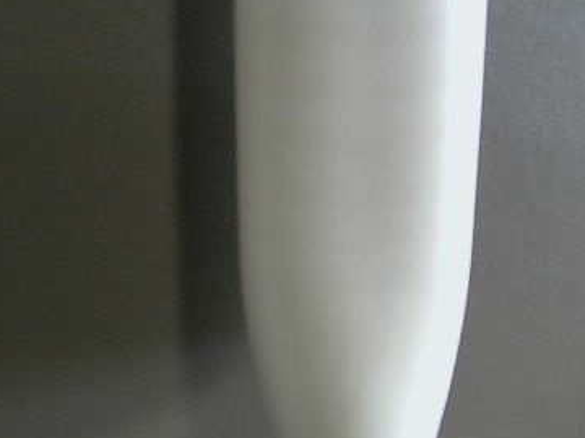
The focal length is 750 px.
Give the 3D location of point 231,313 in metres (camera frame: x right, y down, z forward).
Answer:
(-0.016, 0.024, 0.191)

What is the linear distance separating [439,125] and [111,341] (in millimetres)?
108

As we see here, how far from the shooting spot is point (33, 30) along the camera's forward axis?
0.172 metres

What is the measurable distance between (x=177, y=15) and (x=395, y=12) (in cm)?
7.7

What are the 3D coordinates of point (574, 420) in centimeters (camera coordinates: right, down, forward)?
(7.9, 5.7, 21.2)

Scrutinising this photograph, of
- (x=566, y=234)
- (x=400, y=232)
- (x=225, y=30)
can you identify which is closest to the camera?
(x=400, y=232)

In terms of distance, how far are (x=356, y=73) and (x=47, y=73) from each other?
0.091m

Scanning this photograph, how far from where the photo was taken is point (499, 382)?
206mm

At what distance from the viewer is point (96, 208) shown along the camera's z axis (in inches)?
7.13

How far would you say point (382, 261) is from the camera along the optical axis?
0.113 metres

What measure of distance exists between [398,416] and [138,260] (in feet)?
0.298

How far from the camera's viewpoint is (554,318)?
205 millimetres

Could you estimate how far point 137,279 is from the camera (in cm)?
18.6

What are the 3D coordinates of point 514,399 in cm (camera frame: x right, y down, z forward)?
(6.1, 5.0, 20.8)

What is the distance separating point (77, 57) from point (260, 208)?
80 millimetres

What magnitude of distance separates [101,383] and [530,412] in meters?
0.116

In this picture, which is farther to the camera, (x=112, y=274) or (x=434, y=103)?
(x=112, y=274)

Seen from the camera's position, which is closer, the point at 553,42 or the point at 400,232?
the point at 400,232

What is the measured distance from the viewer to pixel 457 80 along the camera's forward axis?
0.119 metres

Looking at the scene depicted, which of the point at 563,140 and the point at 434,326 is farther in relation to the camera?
the point at 563,140

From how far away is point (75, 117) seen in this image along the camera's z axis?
17.7 cm

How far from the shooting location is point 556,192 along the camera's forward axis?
0.199 meters

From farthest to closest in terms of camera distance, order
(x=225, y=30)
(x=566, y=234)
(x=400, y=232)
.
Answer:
(x=566, y=234) → (x=225, y=30) → (x=400, y=232)
